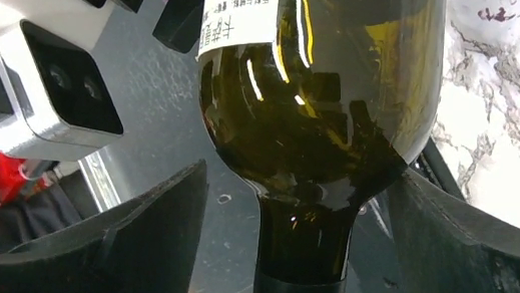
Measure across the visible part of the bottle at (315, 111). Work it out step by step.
Physical size ≈ 6.6 cm
Edges: (200, 105), (432, 119)
Apparent size = √((432 - 200)² + (119 - 105)²) = 232 px
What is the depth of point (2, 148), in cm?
11.9
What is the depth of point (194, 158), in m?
0.524
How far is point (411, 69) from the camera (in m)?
0.101
